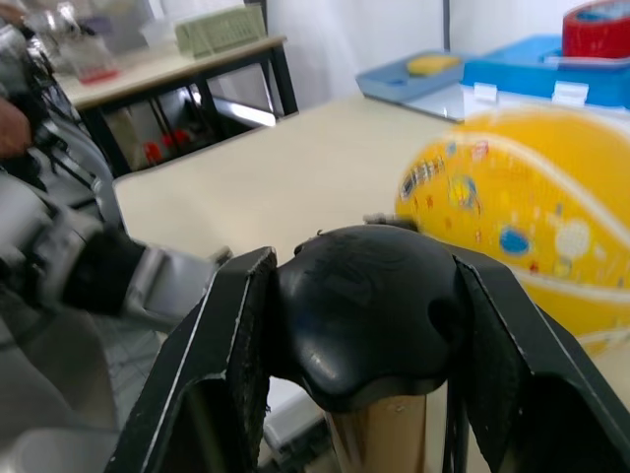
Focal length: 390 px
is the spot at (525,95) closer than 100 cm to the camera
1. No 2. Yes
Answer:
2
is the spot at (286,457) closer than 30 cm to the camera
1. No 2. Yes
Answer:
2
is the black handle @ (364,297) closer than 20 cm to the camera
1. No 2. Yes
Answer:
2
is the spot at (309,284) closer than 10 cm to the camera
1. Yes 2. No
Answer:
1
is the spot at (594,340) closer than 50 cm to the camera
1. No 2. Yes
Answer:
2
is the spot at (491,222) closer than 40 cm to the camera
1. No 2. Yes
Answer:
2
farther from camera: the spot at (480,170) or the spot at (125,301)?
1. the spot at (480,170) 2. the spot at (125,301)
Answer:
2
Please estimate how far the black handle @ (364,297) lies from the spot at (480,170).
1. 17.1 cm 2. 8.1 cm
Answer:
1
